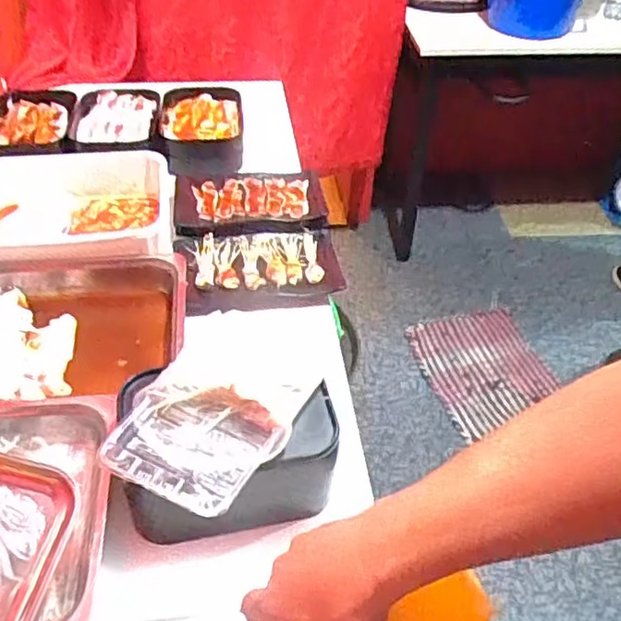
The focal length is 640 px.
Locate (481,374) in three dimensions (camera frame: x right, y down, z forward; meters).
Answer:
(0.512, 0.192, 1.913)

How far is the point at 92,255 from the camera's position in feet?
3.07

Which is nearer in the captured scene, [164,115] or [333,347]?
[333,347]

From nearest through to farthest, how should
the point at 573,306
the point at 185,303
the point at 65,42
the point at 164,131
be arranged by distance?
1. the point at 185,303
2. the point at 164,131
3. the point at 65,42
4. the point at 573,306

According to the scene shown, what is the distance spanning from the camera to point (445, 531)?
1.232 ft

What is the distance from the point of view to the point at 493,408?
1.82 meters

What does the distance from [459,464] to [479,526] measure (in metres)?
0.04

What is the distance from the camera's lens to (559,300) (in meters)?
2.19

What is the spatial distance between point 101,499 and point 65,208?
2.176 feet

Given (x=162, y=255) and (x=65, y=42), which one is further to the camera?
(x=65, y=42)

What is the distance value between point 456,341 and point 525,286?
43.7 cm

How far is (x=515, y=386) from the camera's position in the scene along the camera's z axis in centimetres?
187.6

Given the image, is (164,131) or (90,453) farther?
(164,131)

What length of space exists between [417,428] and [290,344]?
0.93m

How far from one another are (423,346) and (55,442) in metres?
1.40

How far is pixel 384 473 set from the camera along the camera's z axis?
162.0cm

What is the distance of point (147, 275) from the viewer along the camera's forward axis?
0.94 m

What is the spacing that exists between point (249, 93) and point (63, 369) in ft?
3.40

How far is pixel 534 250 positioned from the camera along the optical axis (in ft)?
7.75

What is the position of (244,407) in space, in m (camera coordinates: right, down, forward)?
(-0.067, 0.099, 0.647)

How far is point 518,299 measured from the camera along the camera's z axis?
220.1 cm

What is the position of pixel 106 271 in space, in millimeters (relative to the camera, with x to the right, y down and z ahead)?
(-298, -57, 937)

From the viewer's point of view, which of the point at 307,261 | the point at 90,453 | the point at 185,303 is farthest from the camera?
the point at 307,261
